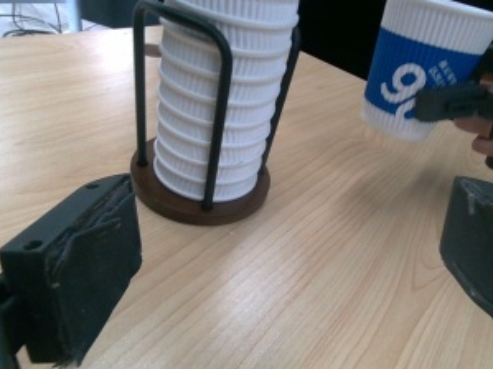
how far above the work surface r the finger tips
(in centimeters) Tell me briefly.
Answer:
The drop is 11.0cm.
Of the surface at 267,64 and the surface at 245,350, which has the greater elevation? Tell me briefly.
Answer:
The surface at 267,64 is higher.
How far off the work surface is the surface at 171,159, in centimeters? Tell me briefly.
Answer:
Its height is 3.6cm.
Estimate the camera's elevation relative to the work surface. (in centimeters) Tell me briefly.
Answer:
The camera is at 17.8cm.
